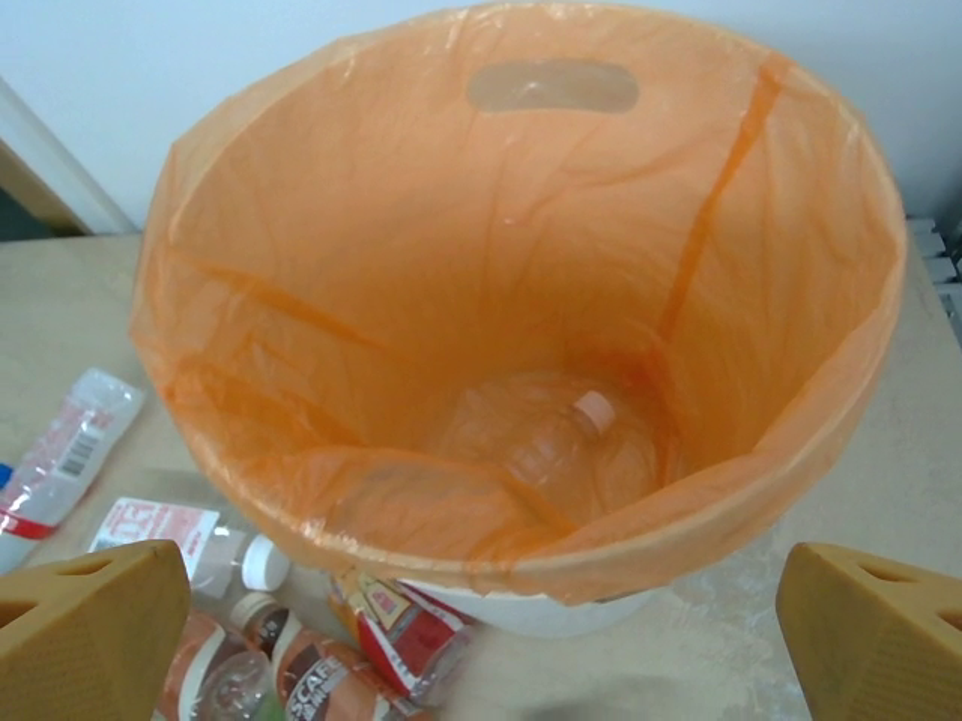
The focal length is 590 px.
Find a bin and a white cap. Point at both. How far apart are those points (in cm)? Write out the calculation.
Bin: at (678, 533), depth ≈ 14.4 cm
White cap: at (595, 410), depth ≈ 44.4 cm
Offset in the image plane ≈ 4.0 cm
Depth offset = 44.4 - 14.4 = 30.0 cm
Distance = √(offset in the image plane² + depth offset²) = √(4.0² + 30.0²) = 30.3 cm
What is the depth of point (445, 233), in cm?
37.9
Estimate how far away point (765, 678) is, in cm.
37.2
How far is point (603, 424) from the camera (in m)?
0.442
